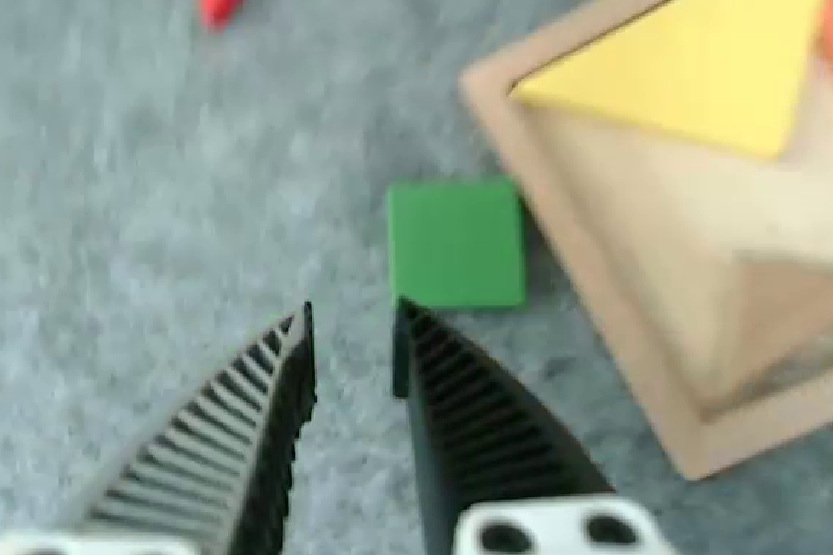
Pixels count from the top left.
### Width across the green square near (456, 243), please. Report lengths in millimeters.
35 mm

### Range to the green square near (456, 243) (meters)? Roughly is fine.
0.17 m

